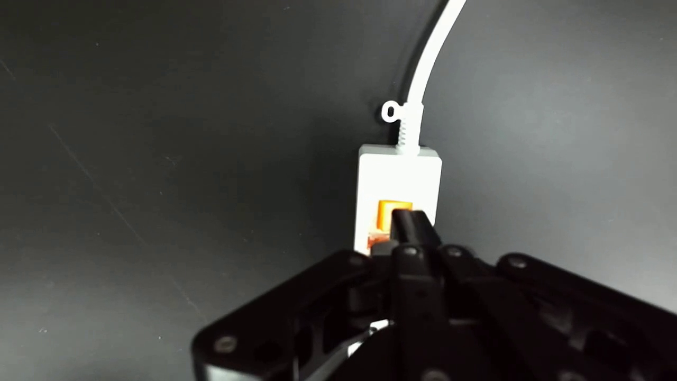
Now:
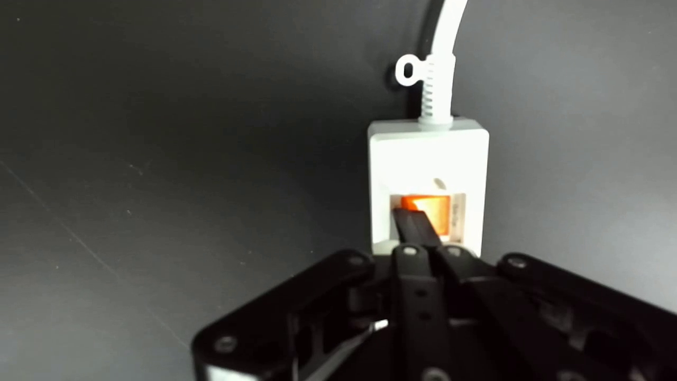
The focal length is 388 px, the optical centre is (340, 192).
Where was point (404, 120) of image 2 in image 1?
[386, 146]
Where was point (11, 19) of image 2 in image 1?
[105, 50]
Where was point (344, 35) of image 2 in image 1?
[347, 82]
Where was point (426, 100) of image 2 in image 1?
[401, 133]
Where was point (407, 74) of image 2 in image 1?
[390, 114]
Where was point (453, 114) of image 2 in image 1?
[420, 144]
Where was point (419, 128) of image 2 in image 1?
[395, 152]
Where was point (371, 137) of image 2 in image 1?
[361, 156]
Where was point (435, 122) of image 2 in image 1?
[407, 149]
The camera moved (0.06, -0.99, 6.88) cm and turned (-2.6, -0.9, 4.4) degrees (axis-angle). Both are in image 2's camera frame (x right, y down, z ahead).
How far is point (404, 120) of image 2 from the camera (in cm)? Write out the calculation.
Same point in image 1: (386, 146)
Lens distortion: small
With the camera's turn undone = (386, 146) rotated by (2.6, 0.9, -4.4) degrees = (388, 124)
Shift in x = 388 − 404 = -16 px
Pixels from centre = 388 − 340 = 48 px
Depth = (focal length × move right − pixels from centre × move ahead) / shift = (388 × 0.06 − 48 × 6.88) / (-16) = (23.28 − 330.24) / (-16) = -306.96 / (-16) = 19.2 cm
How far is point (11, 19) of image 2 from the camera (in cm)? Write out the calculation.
Same point in image 1: (105, 50)
Lens distortion: small
With the camera's turn undone = (105, 50) rotated by (2.6, 0.9, -4.4) degrees = (99, 50)
Shift in x = 99 − 11 = 88 px
Pixels from centre = 99 − 340 = -241 px
Depth = (focal length × move right − pixels from centre × move ahead) / shift = (388 × 0.06 − (-241) × 6.88) / 88 = (23.28 − (-1658.08)) / 88 = 1681.36 / 88 = 19.1 cm
